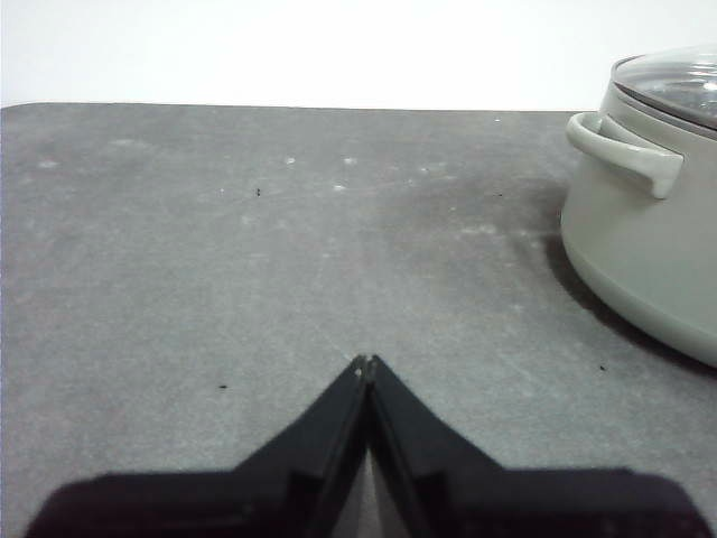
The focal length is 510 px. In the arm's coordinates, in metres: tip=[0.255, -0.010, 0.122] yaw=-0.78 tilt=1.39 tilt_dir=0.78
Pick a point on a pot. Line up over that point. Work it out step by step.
Pot: at (650, 224)
Spot straight below the gripper: below the image
Offset right in the image: about 0.159 m
Offset up in the image: about 0.158 m
Image right, in the arm's axes = (cos(yaw), sin(yaw)) = (cos(-0.78), sin(-0.78)) = (0.711, -0.703)
Image up, in the arm's axes = (-sin(yaw), cos(yaw)) = (0.703, 0.711)
Move = offset right * image right + offset up * image up = 0.159 * (0.711, -0.703) + 0.158 * (0.703, 0.711) = (0.224, 0.001) m
New position = tip + move = (0.255, -0.010) + (0.224, 0.001) = (0.479, -0.009) m
Distance to move = sqrt(0.224^2 + 0.001^2) = 0.224 m
Lined up before the move (within 0.02 m)? 0.224 >= 0.02, so no
